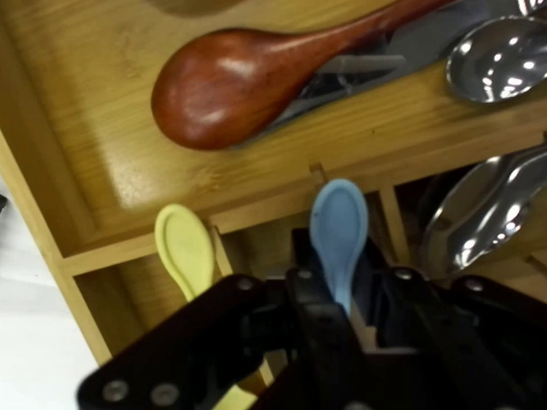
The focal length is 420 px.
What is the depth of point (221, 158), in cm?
16.7
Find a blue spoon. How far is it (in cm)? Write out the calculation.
Pixel: (339, 217)
Edge pixels: (311, 240), (362, 250)
Apparent size = sqrt((362 - 311)^2 + (250 - 240)^2) = 52 px
Actual size ≈ 1.7 cm
Distance from the camera = focal length * actual size / apparent size = 420 * 1.7 / 52 = 13.7 cm
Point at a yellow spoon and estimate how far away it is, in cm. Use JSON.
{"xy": [184, 245], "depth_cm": 14.5}
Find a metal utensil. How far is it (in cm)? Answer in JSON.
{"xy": [481, 214], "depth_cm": 14.5}
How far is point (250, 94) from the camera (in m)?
0.15
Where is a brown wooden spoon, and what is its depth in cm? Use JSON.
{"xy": [232, 78], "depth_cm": 14.6}
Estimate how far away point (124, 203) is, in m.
0.18
